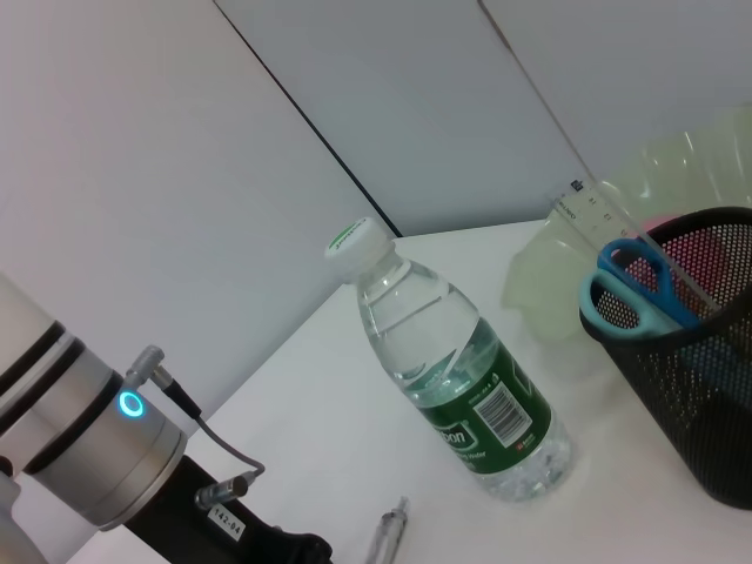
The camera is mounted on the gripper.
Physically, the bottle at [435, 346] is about 18 centimeters in length.
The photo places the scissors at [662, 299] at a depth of 31 centimeters.
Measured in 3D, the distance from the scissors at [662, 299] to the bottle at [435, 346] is 11 centimeters.
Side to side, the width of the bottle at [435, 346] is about 6 centimeters.
